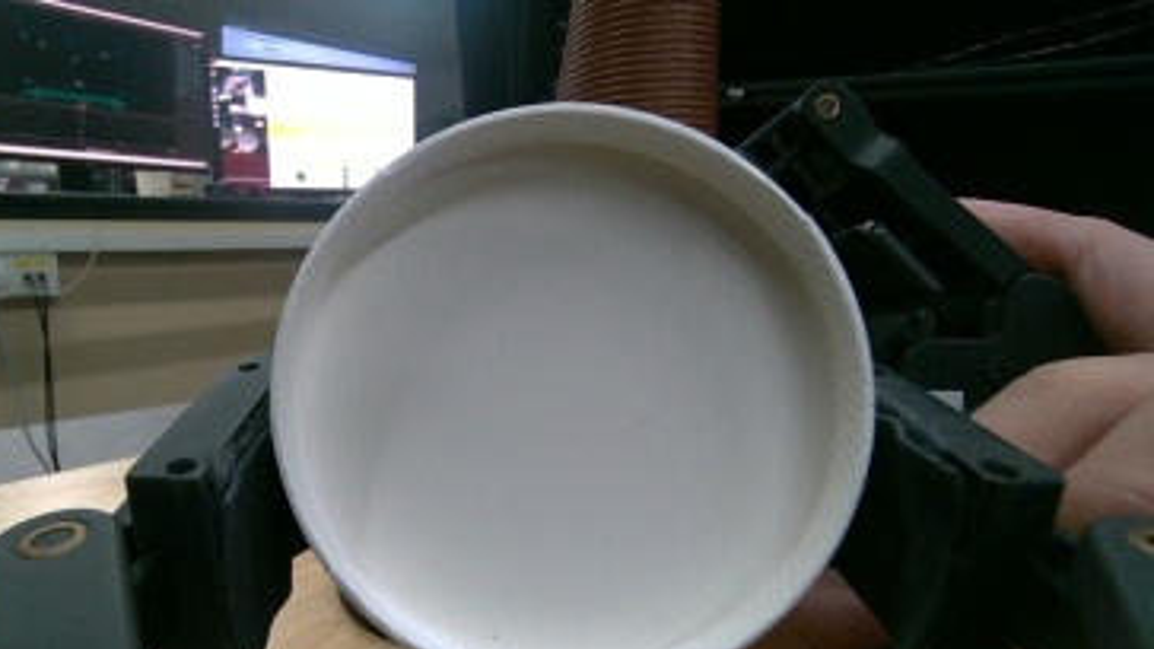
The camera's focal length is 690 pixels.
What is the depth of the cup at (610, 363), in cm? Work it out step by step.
True size: about 7.1 cm
Edges: (363, 611), (783, 190)
Apparent size = sqrt((783 - 363)^2 + (611 - 190)^2) = 595 px
Depth = focal length * true size / apparent size = 690 * 7.1 / 595 = 8.2 cm
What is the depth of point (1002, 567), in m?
0.070
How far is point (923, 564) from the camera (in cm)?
7.5
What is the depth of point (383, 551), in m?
0.084
